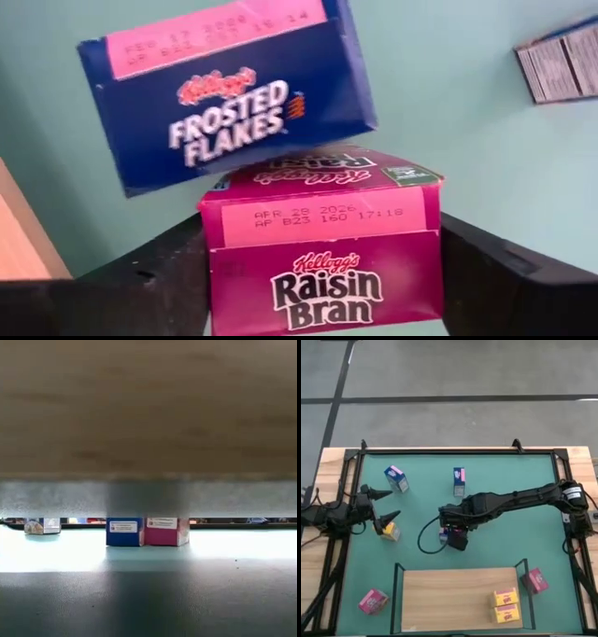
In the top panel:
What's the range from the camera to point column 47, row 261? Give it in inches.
6.6
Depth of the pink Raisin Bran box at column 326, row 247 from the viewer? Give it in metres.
0.080
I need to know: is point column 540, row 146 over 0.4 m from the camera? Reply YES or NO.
NO.
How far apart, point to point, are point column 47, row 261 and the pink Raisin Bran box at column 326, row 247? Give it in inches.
6.8
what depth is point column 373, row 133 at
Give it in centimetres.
21.2
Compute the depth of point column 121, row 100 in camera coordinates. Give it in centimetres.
8.2
